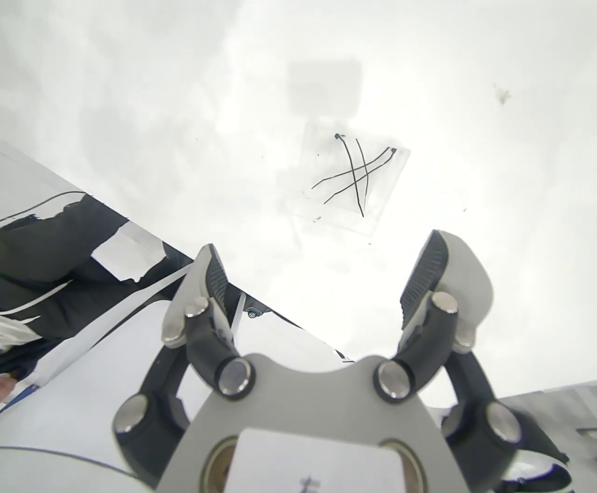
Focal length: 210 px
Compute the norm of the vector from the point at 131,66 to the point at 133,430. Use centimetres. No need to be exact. 30 centimetres.
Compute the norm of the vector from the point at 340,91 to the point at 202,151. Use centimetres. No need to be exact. 17 centimetres.
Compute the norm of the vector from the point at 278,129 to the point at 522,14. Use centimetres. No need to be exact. 21 centimetres.
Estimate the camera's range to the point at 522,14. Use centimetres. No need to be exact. 15 centimetres.
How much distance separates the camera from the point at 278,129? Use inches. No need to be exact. 9 inches.
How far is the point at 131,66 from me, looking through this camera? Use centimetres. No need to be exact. 21 centimetres.
